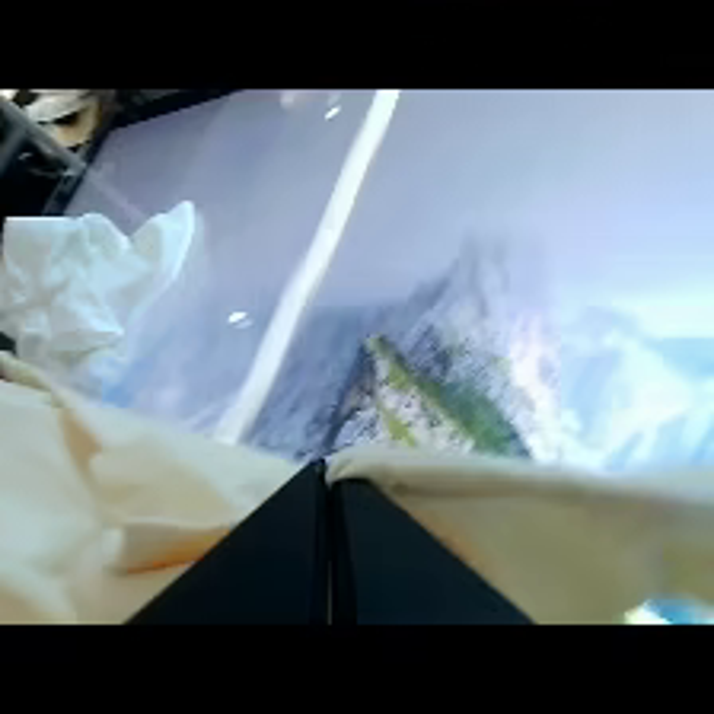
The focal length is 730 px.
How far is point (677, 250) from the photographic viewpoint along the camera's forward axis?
1.930 ft

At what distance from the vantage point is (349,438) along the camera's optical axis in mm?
690

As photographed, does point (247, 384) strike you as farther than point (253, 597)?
Yes

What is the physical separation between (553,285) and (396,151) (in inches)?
12.04

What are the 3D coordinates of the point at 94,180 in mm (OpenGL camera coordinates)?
(-375, 377, -1270)

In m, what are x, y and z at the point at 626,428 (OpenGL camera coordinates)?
(0.237, -0.024, -0.549)

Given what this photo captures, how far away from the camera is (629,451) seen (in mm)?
541

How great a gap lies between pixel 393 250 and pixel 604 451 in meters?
0.33

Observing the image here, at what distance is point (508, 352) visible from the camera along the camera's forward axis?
0.64m

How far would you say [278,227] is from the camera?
35.84 inches

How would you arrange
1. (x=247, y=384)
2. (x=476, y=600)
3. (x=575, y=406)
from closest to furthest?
(x=476, y=600), (x=575, y=406), (x=247, y=384)

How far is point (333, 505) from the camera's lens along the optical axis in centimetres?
14.6

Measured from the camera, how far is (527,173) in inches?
28.46

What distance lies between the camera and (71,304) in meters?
0.88

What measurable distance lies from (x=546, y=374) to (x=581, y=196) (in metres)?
0.19

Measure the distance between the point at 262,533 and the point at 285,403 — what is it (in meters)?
0.64

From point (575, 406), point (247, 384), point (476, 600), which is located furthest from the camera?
point (247, 384)

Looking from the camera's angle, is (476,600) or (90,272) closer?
(476,600)

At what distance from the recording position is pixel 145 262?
0.94m

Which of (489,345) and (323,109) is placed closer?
(489,345)

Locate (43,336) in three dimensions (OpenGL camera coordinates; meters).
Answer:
(-0.317, 0.072, -0.869)

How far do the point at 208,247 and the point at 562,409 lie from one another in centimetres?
55.5

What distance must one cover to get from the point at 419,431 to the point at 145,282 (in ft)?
1.48
